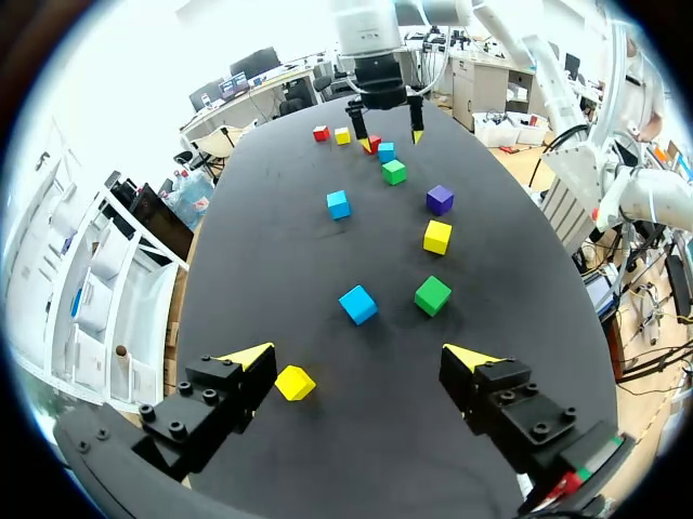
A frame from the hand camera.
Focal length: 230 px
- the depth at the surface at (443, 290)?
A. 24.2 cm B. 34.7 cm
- A
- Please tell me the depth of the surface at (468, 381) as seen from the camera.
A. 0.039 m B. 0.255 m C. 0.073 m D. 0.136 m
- C
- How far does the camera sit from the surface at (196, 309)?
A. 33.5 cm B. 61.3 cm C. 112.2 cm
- A
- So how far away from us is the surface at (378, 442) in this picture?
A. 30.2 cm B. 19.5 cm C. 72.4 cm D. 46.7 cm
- B
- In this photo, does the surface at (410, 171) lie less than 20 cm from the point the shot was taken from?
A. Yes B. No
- B
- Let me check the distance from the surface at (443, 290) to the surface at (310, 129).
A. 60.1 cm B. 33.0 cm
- A
